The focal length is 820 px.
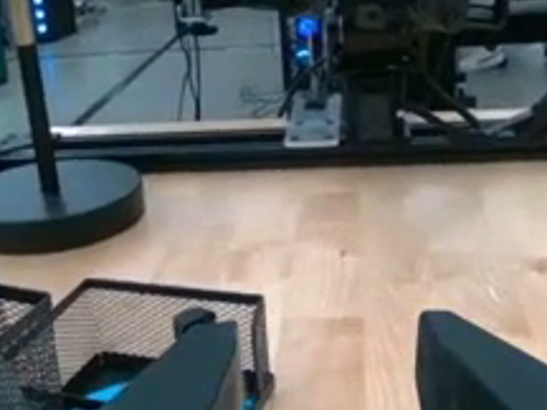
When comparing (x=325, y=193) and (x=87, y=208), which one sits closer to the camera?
(x=87, y=208)

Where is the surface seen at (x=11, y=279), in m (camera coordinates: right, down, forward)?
(-0.186, 0.053, 0.576)

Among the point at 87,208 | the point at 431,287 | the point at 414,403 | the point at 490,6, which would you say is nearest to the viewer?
the point at 414,403

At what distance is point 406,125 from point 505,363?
70.0cm

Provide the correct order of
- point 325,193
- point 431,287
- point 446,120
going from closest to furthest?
point 431,287 → point 325,193 → point 446,120

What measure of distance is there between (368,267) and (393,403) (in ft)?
0.52

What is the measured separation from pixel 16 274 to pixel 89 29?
5.43 meters

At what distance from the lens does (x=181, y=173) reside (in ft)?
2.54

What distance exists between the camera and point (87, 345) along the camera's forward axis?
44.7cm

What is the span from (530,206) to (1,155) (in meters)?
0.49

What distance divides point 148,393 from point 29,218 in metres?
0.56

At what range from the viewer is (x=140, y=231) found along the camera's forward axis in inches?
25.33

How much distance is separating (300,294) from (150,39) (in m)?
5.31

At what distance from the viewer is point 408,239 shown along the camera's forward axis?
0.60 metres

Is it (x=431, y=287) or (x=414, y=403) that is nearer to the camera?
(x=414, y=403)

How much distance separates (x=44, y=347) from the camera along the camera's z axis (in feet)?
1.08

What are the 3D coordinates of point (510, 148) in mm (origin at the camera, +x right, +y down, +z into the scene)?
(213, -52, 747)

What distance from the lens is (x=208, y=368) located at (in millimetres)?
87

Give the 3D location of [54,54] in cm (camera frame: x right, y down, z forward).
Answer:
(-151.5, -103.9, 558.8)

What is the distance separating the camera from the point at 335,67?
74.1cm

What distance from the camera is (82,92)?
186.49 inches

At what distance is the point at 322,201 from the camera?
0.68 metres
